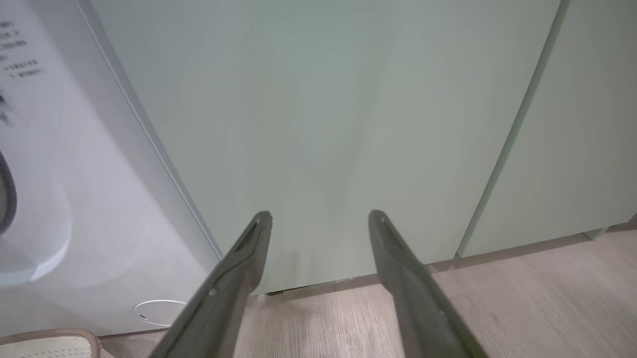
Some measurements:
- closer to viewer the point at <114, 234> vs the point at <523, 314>: point at <114, 234>
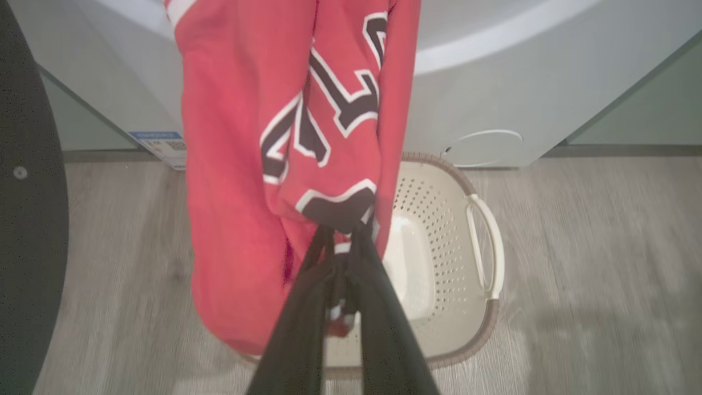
- closer to viewer the point at <104, 205> vs the basket at <443, 224>: basket at <443, 224>
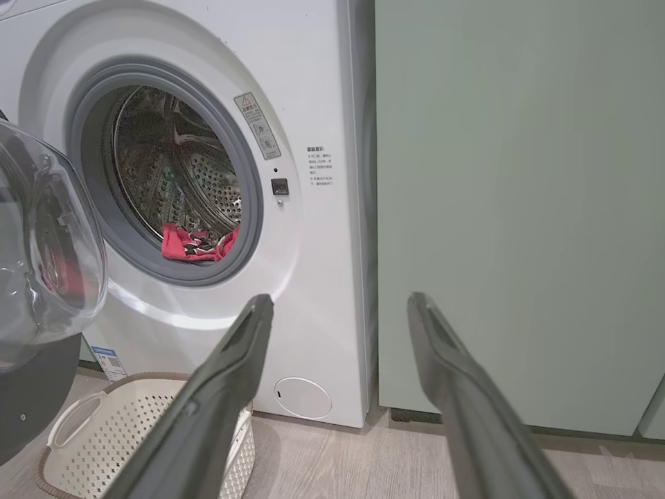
- closer to viewer the cream basket at <95, 429> vs the washing machine at <311, 263>: washing machine
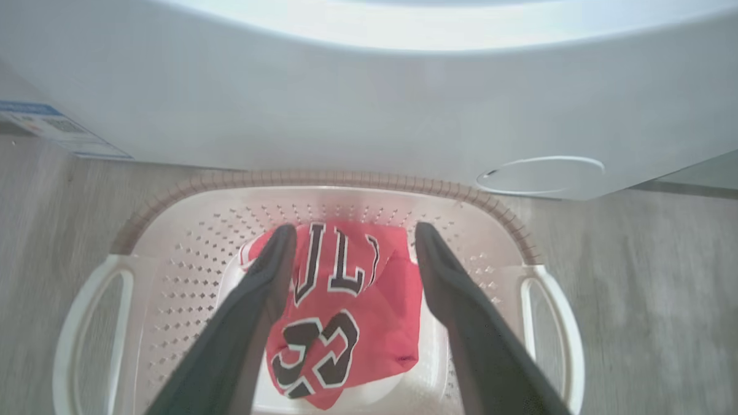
- closer to viewer the blue label sticker at <46, 128> vs the basket at <329, 179>: basket
